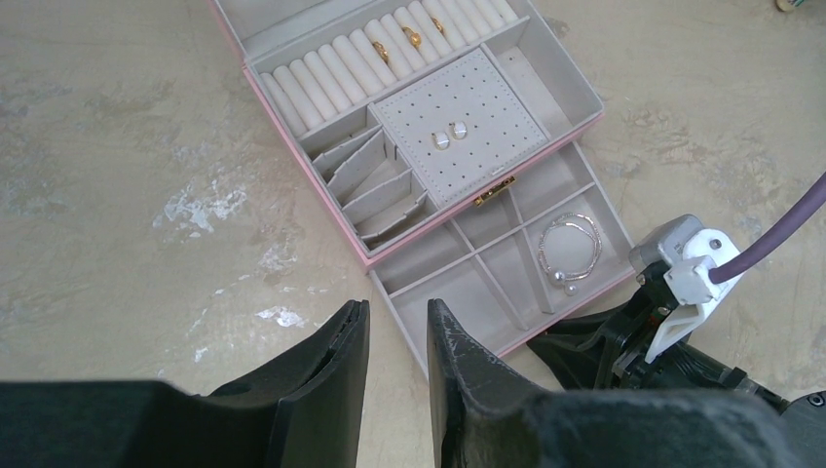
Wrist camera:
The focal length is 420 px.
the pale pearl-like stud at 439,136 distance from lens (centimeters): 31
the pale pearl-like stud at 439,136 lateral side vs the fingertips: right
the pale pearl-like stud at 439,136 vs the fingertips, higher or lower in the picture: higher
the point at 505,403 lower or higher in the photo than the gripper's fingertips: lower
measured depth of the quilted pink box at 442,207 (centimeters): 31
